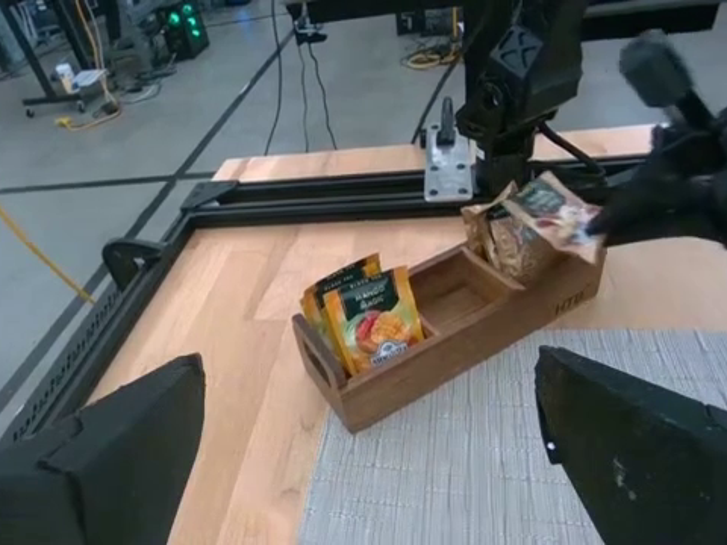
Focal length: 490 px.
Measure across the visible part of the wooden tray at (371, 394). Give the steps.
Real size ≈ 9.1 cm
Opposite edges: (427, 261), (482, 361)
Size in pixels = √((482 - 427)² + (361 - 261)²) = 114 px
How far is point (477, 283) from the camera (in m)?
0.41
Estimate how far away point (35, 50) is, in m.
4.49
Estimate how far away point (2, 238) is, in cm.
254.1
